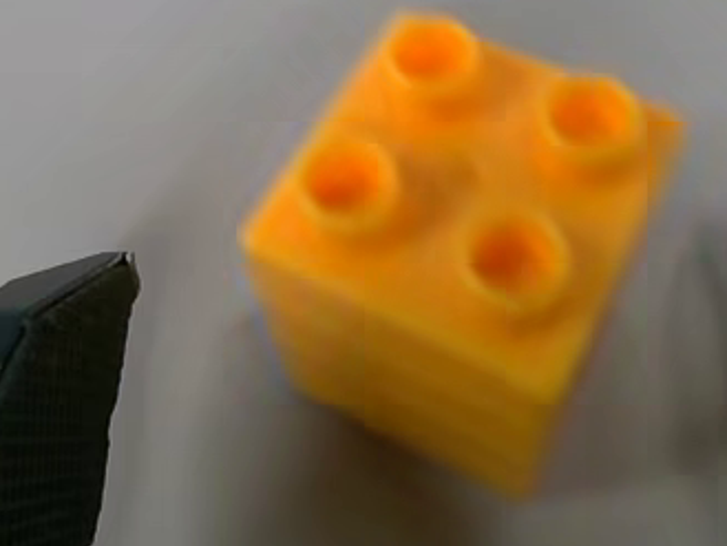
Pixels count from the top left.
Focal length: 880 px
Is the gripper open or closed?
The gripper appears to be open.
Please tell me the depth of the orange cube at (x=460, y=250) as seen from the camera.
8.1 centimetres
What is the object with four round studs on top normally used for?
Building toy structures.
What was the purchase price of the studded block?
The photo cannot show its price.
